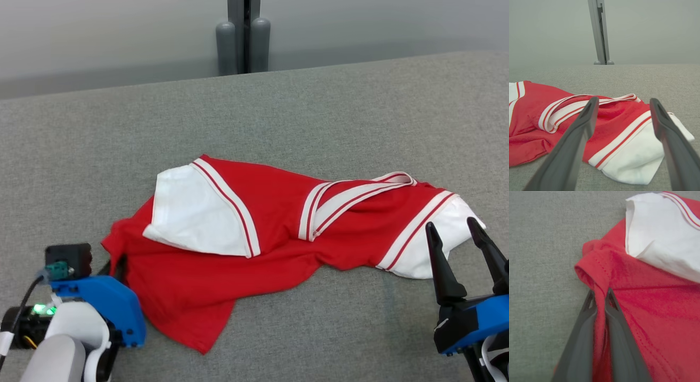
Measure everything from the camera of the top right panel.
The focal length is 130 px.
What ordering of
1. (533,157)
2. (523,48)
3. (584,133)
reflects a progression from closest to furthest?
(584,133) < (533,157) < (523,48)

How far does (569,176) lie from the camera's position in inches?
2.40

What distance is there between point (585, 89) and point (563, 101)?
8.2 cm

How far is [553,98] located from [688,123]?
24.1 centimetres

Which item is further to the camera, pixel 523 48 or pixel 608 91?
pixel 523 48

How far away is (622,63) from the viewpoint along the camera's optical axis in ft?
2.30

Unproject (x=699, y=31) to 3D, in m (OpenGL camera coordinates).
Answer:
(0.421, 0.289, -0.511)

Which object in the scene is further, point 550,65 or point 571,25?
point 550,65

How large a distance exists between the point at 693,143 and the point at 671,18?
1.787ft

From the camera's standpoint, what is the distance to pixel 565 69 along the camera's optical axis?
42.1 centimetres

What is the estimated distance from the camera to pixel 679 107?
0.757ft

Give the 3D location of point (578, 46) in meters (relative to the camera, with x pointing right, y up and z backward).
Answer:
(-0.127, 0.247, -0.681)

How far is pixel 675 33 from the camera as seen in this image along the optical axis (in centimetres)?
54.3

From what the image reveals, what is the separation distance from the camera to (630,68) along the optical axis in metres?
0.38

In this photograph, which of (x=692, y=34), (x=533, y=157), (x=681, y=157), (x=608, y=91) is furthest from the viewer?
(x=692, y=34)

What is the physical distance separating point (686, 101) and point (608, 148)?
183mm

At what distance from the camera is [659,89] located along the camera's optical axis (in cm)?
27.9

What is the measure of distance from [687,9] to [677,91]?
44.0 cm

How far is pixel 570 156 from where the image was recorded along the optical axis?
0.07 m

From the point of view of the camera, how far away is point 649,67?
37.8cm

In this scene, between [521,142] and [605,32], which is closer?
[521,142]

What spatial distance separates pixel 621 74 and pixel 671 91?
137 mm

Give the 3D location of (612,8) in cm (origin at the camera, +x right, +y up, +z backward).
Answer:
(3.2, 36.8, -54.2)
